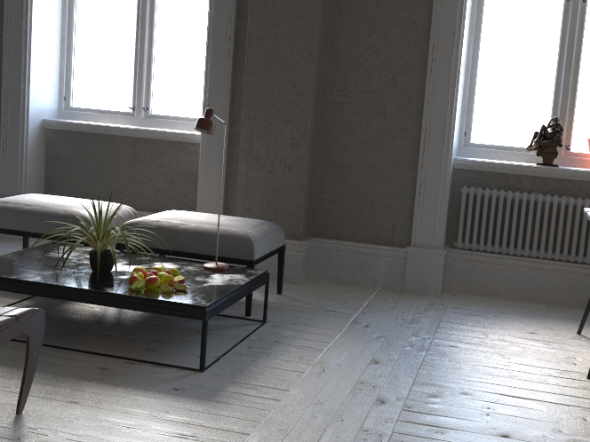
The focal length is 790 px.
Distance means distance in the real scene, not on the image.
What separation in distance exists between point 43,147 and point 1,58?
71 cm

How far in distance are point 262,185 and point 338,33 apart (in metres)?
1.12

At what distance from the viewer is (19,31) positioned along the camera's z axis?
227 inches

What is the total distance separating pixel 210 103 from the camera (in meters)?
5.42

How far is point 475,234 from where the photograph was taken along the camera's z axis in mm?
5151

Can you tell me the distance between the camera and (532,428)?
308 cm

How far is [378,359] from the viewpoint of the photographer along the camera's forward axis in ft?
12.5

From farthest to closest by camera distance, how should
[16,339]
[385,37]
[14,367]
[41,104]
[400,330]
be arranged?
[41,104] > [385,37] > [400,330] > [16,339] > [14,367]

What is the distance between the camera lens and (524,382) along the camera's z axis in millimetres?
3589

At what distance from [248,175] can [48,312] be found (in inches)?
63.1

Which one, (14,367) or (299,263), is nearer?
(14,367)

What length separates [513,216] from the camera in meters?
5.07

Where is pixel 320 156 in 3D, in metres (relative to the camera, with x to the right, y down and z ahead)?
(0.17, -0.43, 5.27)

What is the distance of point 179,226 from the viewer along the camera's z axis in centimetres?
447

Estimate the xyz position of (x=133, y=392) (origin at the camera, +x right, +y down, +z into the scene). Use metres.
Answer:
(-0.64, 0.68, 3.21)

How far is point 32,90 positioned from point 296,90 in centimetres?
209

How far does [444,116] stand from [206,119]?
68.5 inches

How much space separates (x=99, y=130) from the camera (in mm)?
5906

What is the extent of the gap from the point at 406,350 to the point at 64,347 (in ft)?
5.35

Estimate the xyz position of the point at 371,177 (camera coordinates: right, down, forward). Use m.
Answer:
(0.51, -0.29, 5.19)

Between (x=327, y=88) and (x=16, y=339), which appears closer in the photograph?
(x=16, y=339)

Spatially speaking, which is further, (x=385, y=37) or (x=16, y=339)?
(x=385, y=37)

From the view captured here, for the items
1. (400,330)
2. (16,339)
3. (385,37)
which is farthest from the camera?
(385,37)
